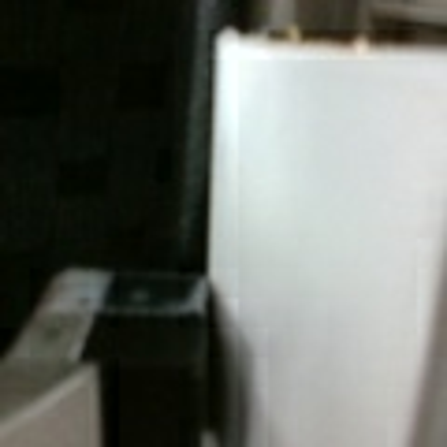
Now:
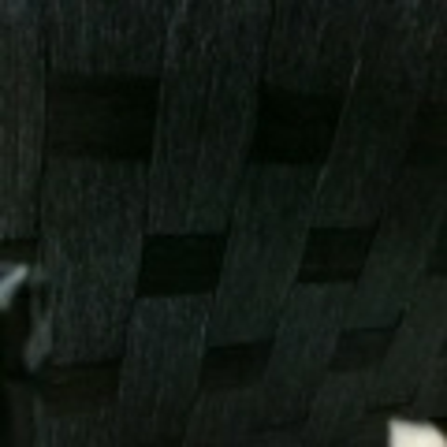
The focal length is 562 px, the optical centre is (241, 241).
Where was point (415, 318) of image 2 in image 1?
[13, 161]
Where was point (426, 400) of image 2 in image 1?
[68, 242]
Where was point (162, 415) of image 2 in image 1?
out of view
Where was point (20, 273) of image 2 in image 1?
out of view
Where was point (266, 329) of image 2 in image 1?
out of view
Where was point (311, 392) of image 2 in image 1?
out of view
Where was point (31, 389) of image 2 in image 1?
out of view
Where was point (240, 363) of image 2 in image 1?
out of view
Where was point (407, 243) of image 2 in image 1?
out of view
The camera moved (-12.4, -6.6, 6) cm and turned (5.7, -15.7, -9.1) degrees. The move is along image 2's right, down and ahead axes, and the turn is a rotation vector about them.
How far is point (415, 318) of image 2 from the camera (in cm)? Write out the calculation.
Match in image 1: (13, 161)
Lens distortion: small
Corrected for the turn = (13, 161) rotated by (-5.7, 15.7, 9.1) degrees = (189, 200)
Disparity in x = 189 - 415 = -226 px
Pixels from centre = 189 - 241 = -52 px
Depth = (focal length * move right - pixels from centre * move ahead) / disparity = (562 * (-12.4) - (-52) * 6) / (-226) = (-6968.8 - (-312)) / (-226) = -6656.8 / (-226) = 29.5 cm
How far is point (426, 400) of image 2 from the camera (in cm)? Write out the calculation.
Match in image 1: (68, 242)
Lens distortion: small
Corrected for the turn = (68, 242) rotated by (-5.7, 15.7, 9.1) degrees = (224, 283)
Disparity in x = 224 - 426 = -202 px
Pixels from centre = 224 - 241 = -17 px
Depth = (focal length * move right - pixels from centre * move ahead) / disparity = (562 * (-12.4) - (-17) * 6) / (-202) = (-6968.8 - (-102)) / (-202) = -6866.8 / (-202) = 34.0 cm
